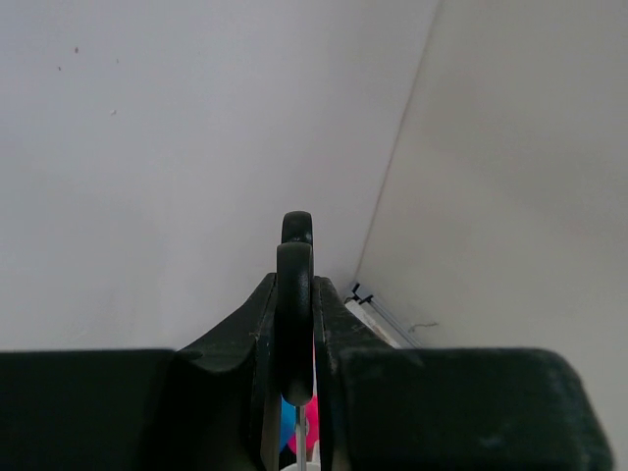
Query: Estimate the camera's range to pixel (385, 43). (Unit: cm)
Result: 31.2 centimeters
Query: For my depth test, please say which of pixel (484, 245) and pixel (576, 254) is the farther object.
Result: Pixel (484, 245)
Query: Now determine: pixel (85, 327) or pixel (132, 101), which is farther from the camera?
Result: Pixel (85, 327)
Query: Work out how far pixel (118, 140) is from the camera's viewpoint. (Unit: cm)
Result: 21.7 centimeters
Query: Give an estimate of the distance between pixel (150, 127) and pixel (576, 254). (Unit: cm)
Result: 33.3 centimeters
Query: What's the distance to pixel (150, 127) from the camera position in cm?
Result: 22.5 centimeters
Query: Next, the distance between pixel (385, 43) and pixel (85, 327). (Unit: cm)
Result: 32.1 centimeters
